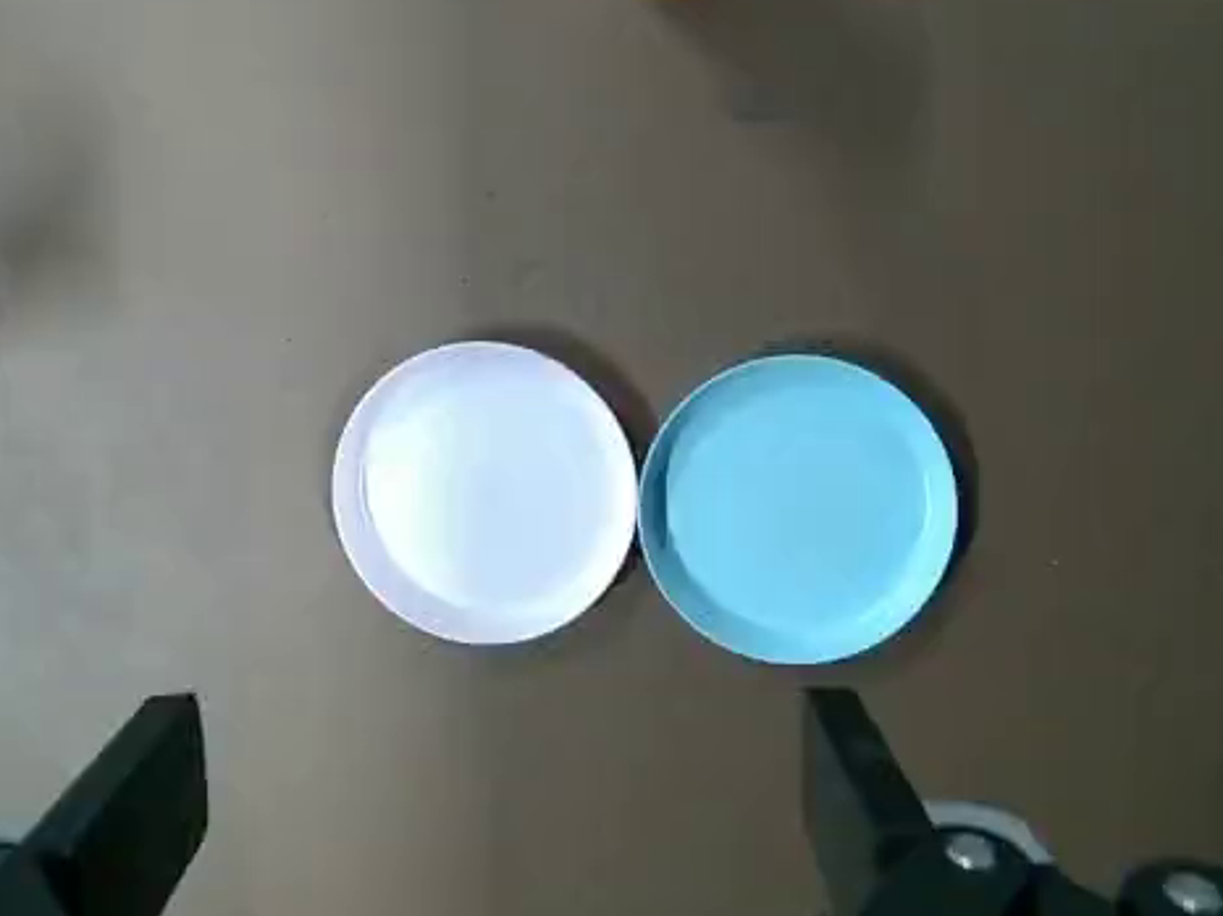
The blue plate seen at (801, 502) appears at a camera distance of 60.1 cm.
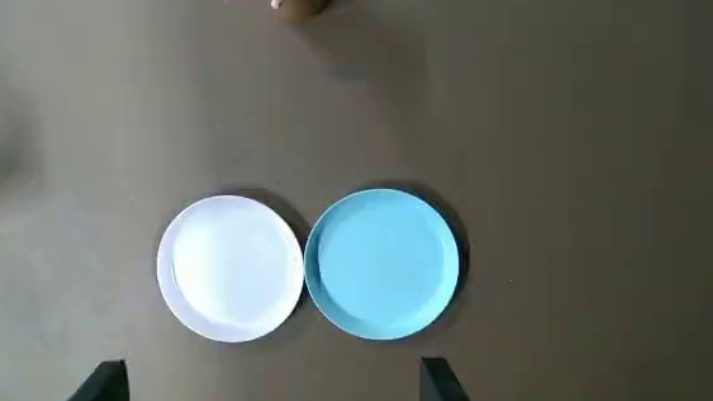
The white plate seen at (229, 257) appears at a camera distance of 62.0 cm.
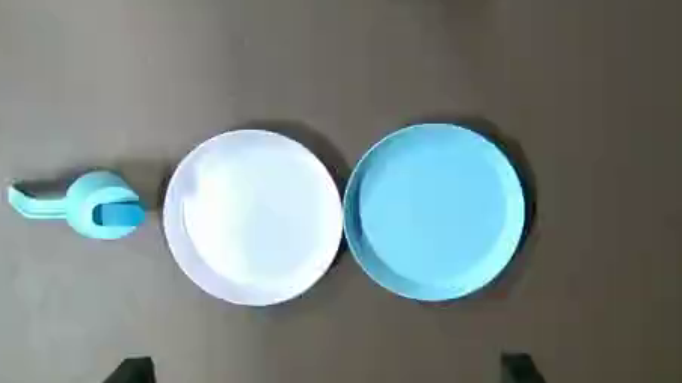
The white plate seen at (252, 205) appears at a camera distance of 60.9 cm.
